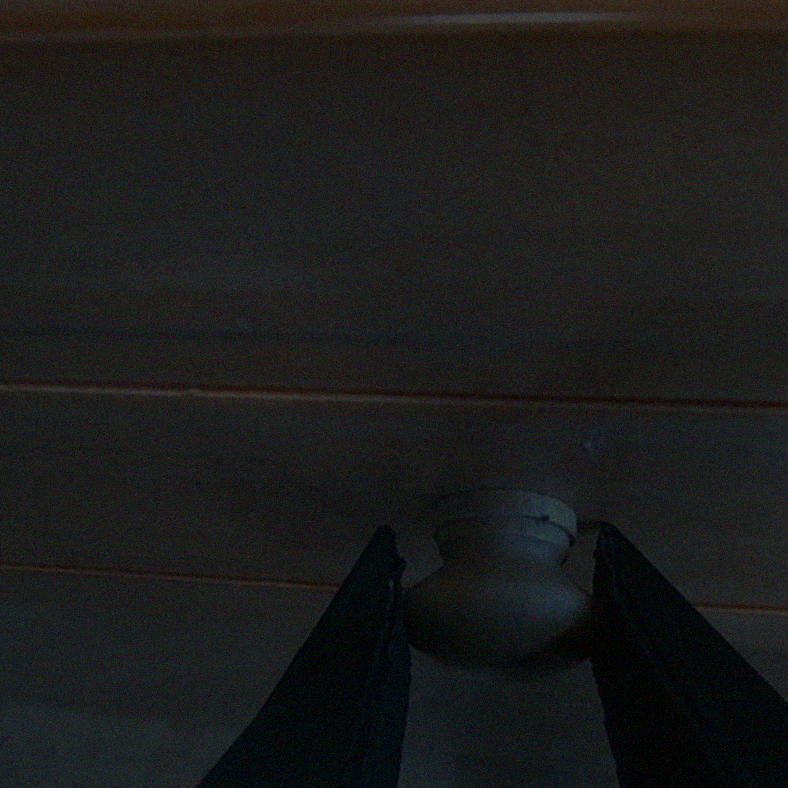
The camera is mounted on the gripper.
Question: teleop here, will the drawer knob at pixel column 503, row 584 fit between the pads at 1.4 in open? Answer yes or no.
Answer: yes

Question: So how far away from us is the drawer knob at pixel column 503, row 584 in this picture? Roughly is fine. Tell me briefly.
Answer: The depth is 3 in.

